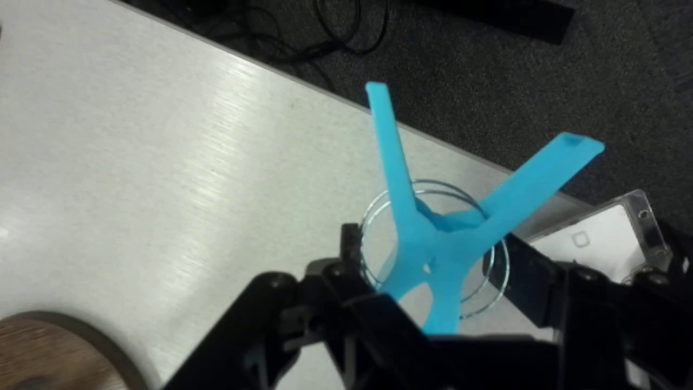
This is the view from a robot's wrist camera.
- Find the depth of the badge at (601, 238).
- About 21.3 centimetres.
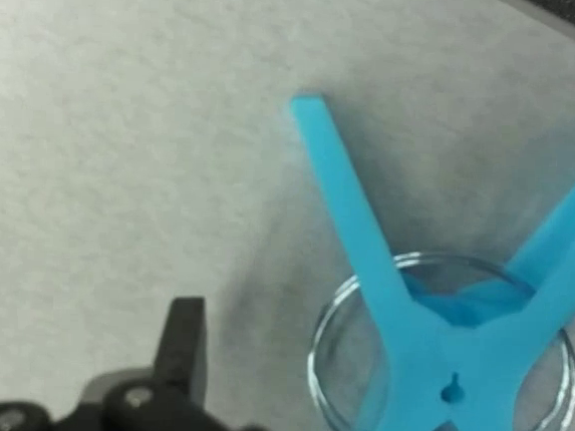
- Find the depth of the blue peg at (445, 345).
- About 15.2 centimetres.
